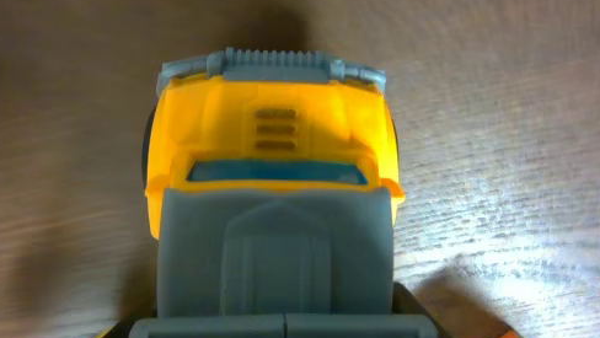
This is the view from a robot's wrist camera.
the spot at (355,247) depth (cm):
7.4
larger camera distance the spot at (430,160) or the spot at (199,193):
spot at (430,160)
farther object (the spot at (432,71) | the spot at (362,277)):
spot at (432,71)
